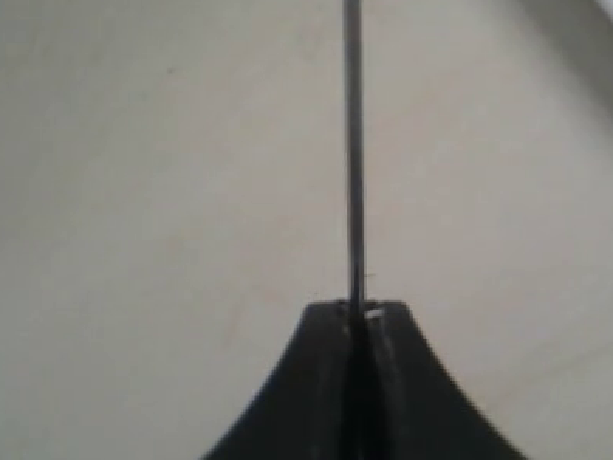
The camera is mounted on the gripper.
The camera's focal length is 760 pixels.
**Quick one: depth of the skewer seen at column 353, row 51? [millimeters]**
211 millimeters

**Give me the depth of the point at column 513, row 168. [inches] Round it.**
8 inches

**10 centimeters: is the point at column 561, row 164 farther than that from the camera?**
yes

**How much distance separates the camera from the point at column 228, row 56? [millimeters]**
220 millimeters

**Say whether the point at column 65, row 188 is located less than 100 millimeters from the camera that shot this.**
no

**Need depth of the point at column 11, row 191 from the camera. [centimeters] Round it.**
25 centimeters

